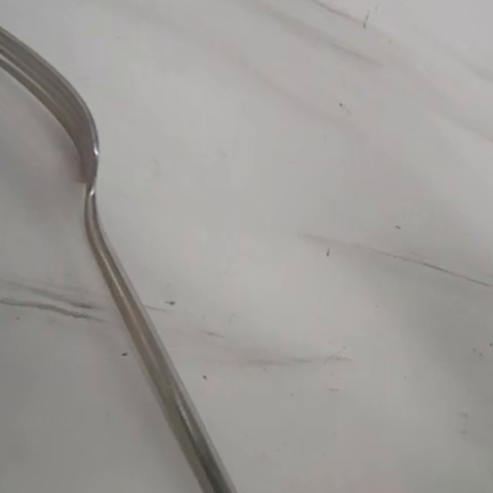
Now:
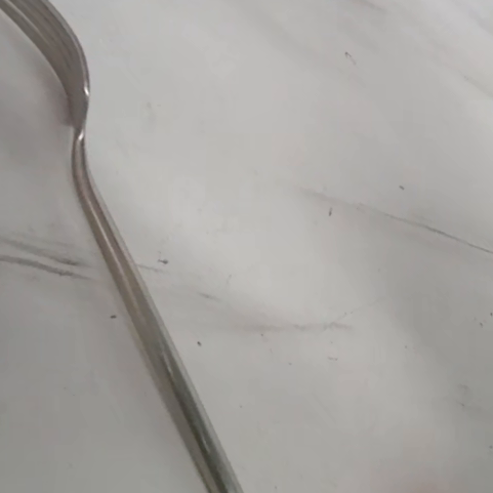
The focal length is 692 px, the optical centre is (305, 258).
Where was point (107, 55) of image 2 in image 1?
[114, 119]
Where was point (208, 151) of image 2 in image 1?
[210, 200]
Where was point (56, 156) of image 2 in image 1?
[71, 211]
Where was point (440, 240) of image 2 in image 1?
[437, 275]
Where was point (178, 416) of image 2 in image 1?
[185, 445]
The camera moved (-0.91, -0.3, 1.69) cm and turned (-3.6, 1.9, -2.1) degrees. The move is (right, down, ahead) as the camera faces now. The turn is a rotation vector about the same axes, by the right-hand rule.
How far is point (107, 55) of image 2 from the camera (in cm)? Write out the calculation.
Same point in image 1: (114, 119)
Lens distortion: small, but non-square pixels can throw off triangulation
Depth by eye ≈ 20.8 cm
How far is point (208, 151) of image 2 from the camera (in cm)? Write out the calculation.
Same point in image 1: (210, 200)
Lens distortion: small, but non-square pixels can throw off triangulation
Depth by eye ≈ 22.8 cm
